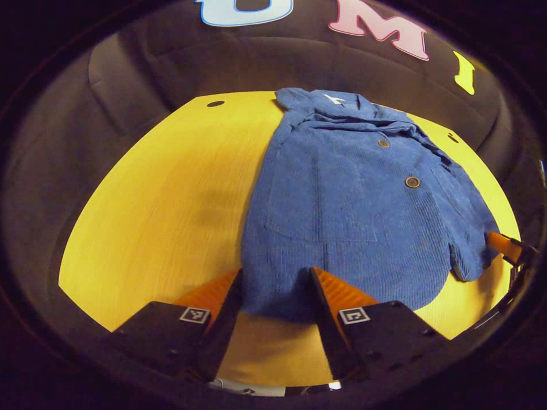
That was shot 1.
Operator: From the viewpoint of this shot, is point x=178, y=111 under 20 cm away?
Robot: No.
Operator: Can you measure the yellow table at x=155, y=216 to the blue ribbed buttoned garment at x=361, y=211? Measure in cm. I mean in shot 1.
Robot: 24.1
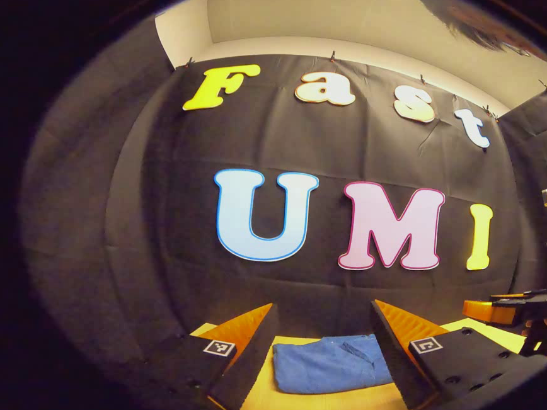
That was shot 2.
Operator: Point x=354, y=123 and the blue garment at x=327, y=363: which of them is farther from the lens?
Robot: point x=354, y=123
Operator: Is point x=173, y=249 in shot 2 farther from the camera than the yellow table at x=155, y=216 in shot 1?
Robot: Yes.
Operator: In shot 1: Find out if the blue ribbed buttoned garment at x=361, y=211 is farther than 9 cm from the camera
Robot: Yes.
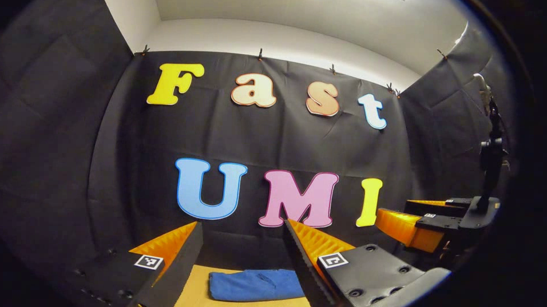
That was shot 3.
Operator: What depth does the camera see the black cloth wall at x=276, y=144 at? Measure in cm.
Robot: 86.3
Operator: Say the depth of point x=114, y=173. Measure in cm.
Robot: 66.3
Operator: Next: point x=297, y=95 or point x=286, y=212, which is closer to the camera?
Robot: point x=286, y=212
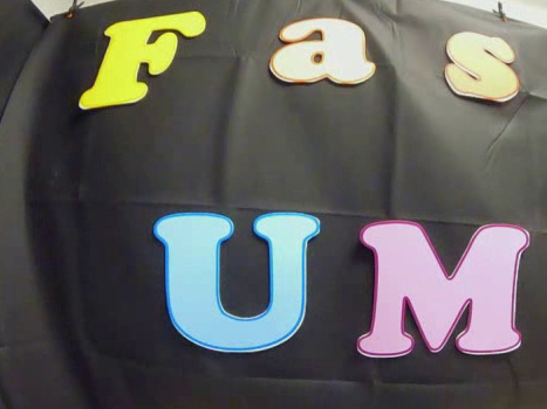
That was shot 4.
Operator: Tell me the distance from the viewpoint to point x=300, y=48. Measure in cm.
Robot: 77.8
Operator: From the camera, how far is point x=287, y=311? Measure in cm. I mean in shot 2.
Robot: 57.5
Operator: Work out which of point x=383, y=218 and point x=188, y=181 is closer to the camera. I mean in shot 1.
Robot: point x=383, y=218
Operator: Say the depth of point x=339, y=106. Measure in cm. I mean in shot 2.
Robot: 63.5
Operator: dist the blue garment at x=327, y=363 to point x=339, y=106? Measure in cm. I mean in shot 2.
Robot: 96.9
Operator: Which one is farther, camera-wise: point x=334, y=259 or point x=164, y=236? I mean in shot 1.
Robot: point x=164, y=236
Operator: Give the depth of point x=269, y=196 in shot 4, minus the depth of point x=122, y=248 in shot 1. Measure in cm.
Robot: 57.6
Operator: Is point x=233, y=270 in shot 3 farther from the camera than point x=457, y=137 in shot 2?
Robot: Yes.
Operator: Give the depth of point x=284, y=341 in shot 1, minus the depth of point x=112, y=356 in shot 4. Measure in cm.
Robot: -62.2
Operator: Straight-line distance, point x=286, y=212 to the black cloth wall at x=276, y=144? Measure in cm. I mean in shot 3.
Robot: 36.3
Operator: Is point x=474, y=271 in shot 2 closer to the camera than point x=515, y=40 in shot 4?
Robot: Yes.
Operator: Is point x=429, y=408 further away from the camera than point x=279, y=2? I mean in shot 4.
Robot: No.
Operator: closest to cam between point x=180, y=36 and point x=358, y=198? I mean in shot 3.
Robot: point x=358, y=198
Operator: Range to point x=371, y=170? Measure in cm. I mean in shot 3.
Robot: 90.4
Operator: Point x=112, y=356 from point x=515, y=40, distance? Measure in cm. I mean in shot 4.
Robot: 131.2
